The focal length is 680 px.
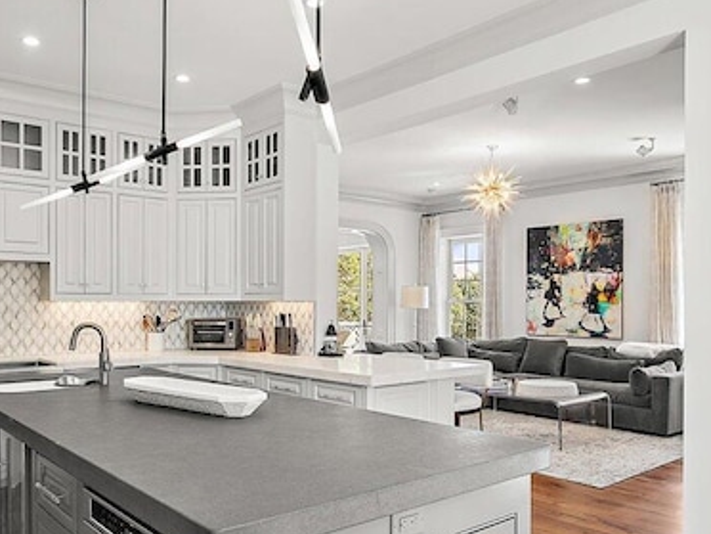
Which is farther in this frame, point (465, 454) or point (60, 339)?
point (60, 339)

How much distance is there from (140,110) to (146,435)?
4.03m

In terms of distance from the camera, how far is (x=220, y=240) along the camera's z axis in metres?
5.62

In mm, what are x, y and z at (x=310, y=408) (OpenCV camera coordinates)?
(-176, 539, 2560)

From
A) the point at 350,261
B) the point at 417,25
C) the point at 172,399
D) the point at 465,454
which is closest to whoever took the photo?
the point at 465,454

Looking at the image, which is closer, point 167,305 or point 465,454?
point 465,454

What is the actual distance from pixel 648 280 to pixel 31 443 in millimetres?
8097

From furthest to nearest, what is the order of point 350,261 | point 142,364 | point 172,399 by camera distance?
1. point 350,261
2. point 142,364
3. point 172,399

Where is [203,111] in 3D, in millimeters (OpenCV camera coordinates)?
(-1271, -1279, 5580)

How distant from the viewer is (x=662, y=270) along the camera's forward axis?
27.8 ft

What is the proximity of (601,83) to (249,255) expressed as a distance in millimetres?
2996

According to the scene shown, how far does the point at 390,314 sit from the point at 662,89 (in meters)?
6.09

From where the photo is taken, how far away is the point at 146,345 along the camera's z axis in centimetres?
557

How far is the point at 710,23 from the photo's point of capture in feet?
10.8

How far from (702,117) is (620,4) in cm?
70

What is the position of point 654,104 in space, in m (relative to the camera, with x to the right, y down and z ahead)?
(2.44, -1.33, 6.04)

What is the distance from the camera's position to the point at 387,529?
1.51 m

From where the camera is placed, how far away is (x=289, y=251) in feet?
16.8

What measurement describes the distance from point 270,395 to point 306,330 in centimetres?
241

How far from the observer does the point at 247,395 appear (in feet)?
7.70

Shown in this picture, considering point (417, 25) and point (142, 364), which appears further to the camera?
point (142, 364)

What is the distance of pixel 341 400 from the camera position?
3.92 meters

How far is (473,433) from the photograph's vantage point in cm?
210
